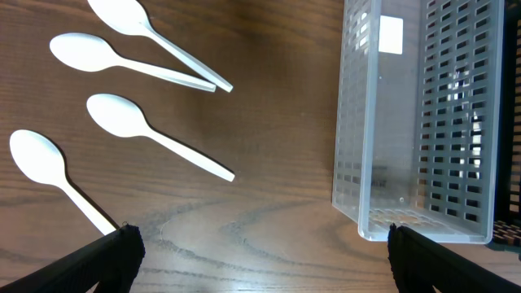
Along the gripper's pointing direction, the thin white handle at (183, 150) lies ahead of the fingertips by 7.0 in.
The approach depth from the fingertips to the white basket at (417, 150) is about 8.5 in.
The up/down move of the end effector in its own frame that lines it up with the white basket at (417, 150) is 2.8 in down.
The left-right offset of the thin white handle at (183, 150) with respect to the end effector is 3.3 in to the left.
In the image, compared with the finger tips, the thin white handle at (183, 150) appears higher.
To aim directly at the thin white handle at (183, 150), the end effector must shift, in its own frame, down.
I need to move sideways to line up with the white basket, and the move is 7.4 in to the right.
